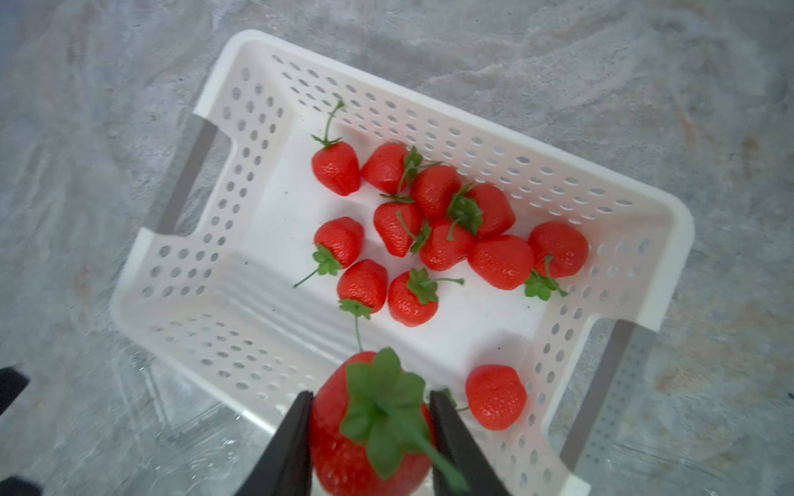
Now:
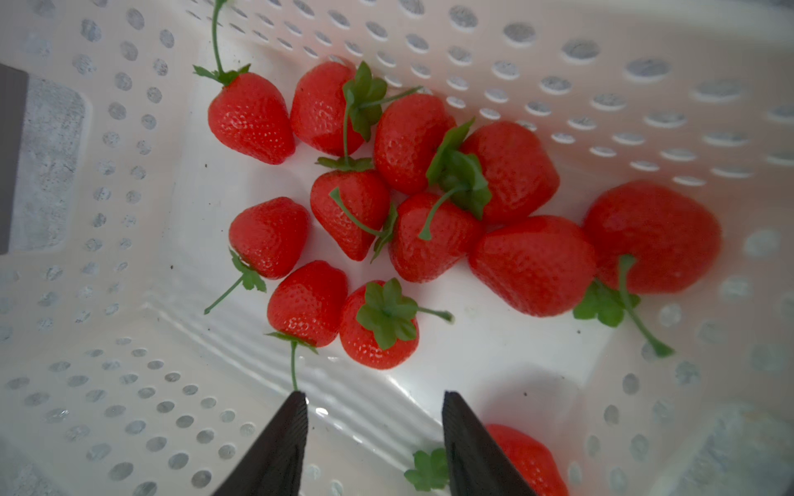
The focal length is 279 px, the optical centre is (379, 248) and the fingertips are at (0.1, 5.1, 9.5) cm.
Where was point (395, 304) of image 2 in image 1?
[427, 280]
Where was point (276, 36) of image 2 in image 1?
[360, 124]
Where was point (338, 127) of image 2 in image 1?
[398, 178]
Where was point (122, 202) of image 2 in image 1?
[230, 211]
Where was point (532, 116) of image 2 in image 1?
[501, 183]
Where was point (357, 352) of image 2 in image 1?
[405, 309]
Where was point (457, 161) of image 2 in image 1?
[463, 202]
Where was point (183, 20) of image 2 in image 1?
[291, 103]
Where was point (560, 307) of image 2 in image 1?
[516, 284]
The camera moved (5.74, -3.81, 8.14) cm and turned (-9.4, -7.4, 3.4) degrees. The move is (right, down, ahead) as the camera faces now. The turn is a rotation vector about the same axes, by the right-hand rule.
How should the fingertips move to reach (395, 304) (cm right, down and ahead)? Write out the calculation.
Match in image 1: (427, 280)
Lens distortion: small
Without the rotation = (427, 280) rotated by (9.4, 7.4, -3.4) degrees = (465, 230)
Parallax in y = 230 - 304 = -74 px
Pixels from centre = 230 - 248 = -18 px
Depth = (focal length * move down - pixels from centre * move ahead) / parallax = (279 * (-3.81) - (-18) * 8.14) / (-74) = (-1062.99 - (-146.52)) / (-74) = -916.47 / (-74) = 12.4 cm
Right of the camera ≈ 0.7 cm
Down from the camera ≈ 2.3 cm
Offset = (right, down, depth) - fingertips = (0.7, 2.3, 12.4) - (0.1, 5.1, 9.5) = (0.6, -2.8, 2.9) cm
Between the fingers? no
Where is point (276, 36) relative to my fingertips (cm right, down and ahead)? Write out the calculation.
Match in image 1: (360, 124)
Lens distortion: small
Without the rotation = (360, 124) rotated by (9.4, 7.4, -3.4) degrees = (387, 65)
Parallax in x = 387 - 276 = 111 px
Pixels from centre = 387 - 379 = 8 px
Depth = (focal length * move right - pixels from centre * move ahead) / parallax = (279 * 5.74 - 8 * 8.14) / 111 = (1601.46 - 65.12) / 111 = 1536.34 / 111 = 13.8 cm
Right of the camera ≈ -5.1 cm
Down from the camera ≈ -9.8 cm
Offset = (right, down, depth) - fingertips = (-5.1, -9.8, 13.8) - (0.1, 5.1, 9.5) = (-5.2, -14.9, 4.3) cm
Between the fingers? no
